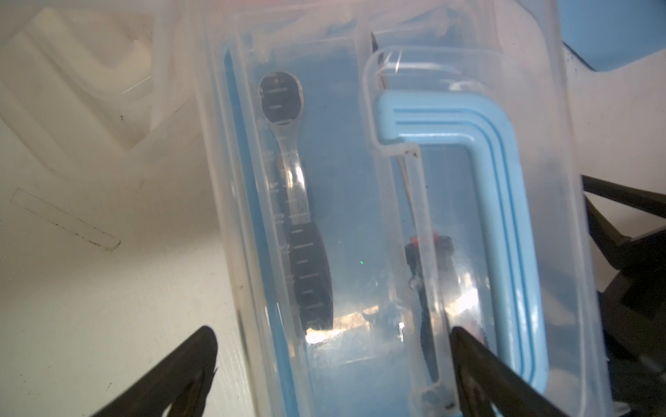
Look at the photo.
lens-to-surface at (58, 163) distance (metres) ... 0.188
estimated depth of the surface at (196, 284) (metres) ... 0.199
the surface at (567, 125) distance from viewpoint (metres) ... 0.221
